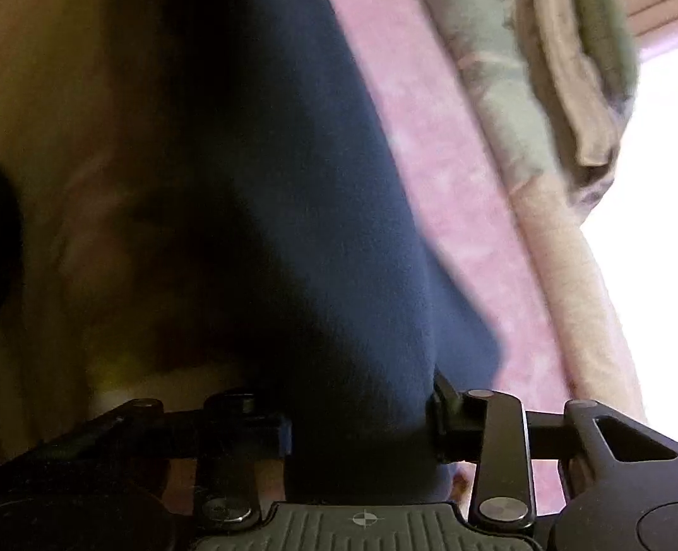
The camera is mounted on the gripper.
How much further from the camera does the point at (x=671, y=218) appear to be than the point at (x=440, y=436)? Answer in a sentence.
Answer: The range offset of the point at (x=671, y=218) beyond the point at (x=440, y=436) is 1369 millimetres.
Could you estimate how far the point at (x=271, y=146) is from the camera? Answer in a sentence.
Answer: From where the picture was taken, the point at (x=271, y=146) is about 105 millimetres away.
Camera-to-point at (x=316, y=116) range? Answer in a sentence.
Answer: The depth of the point at (x=316, y=116) is 107 millimetres.
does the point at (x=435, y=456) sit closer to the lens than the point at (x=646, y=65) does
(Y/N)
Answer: Y.
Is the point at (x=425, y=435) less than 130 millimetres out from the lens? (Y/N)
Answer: Y.
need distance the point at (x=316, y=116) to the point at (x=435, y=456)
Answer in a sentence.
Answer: The actual distance between the point at (x=316, y=116) and the point at (x=435, y=456) is close to 84 millimetres.
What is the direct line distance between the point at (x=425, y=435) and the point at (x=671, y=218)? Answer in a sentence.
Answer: As the crow flies, the point at (x=425, y=435) to the point at (x=671, y=218) is 1870 millimetres.
